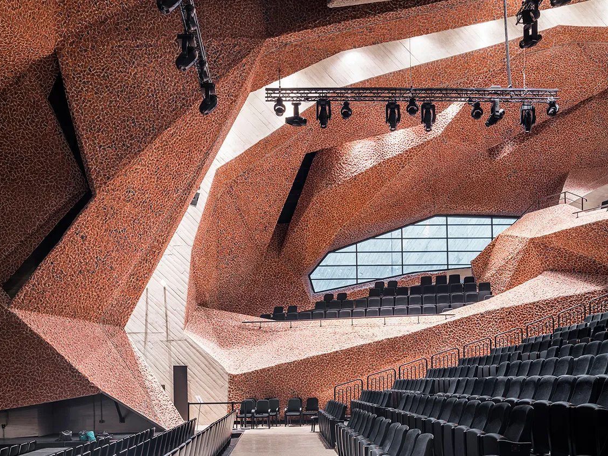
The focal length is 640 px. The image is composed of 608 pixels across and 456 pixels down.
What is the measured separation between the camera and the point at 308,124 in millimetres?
15719

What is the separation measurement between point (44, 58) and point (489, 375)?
7589mm

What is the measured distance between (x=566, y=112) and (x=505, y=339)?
25.9ft

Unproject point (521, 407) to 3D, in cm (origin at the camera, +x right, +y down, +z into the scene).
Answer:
(152, 126, 449)

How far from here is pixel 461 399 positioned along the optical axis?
607 centimetres

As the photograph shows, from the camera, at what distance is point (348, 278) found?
21767 mm

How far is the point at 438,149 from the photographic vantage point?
19.5 metres

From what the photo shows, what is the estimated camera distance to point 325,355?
16.0 meters

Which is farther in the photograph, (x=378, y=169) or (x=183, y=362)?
(x=378, y=169)

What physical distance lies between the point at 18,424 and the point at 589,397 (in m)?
9.19

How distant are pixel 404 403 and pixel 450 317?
24.6 ft

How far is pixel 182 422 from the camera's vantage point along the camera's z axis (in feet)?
38.5

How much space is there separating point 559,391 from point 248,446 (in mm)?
6389

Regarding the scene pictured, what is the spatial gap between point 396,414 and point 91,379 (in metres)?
4.63

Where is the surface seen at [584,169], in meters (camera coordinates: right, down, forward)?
(8.99, -1.88, 20.48)

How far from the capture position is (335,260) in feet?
71.6

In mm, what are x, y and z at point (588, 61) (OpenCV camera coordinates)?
(7601, -4442, 17085)

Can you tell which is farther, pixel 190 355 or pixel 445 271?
pixel 445 271

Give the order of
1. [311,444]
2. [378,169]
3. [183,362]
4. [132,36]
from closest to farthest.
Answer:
1. [132,36]
2. [311,444]
3. [183,362]
4. [378,169]

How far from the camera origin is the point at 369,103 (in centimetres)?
1560

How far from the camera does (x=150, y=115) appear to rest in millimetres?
8951

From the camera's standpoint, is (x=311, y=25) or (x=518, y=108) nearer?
(x=311, y=25)

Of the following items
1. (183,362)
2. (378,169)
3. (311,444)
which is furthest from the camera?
(378,169)
